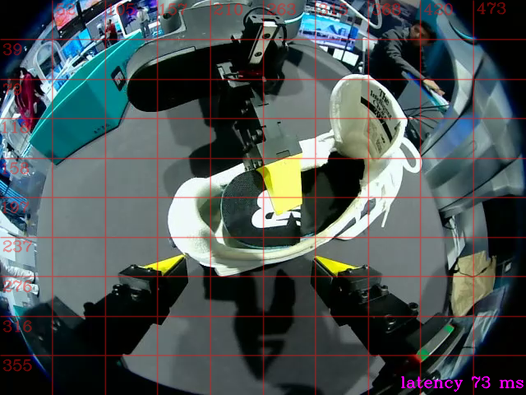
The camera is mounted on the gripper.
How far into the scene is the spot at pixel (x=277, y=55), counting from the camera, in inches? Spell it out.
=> Three inches
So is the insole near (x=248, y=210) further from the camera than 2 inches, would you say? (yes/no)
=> Yes
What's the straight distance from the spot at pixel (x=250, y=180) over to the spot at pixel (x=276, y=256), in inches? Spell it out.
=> Two inches
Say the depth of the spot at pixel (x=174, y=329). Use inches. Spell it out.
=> Six inches
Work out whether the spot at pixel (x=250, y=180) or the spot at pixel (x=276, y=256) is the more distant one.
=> The spot at pixel (x=250, y=180)
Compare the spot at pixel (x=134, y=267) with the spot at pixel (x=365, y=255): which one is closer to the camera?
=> The spot at pixel (x=134, y=267)
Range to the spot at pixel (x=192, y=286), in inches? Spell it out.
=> Seven inches
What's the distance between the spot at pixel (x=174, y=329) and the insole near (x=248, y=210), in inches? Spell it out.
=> Seven inches
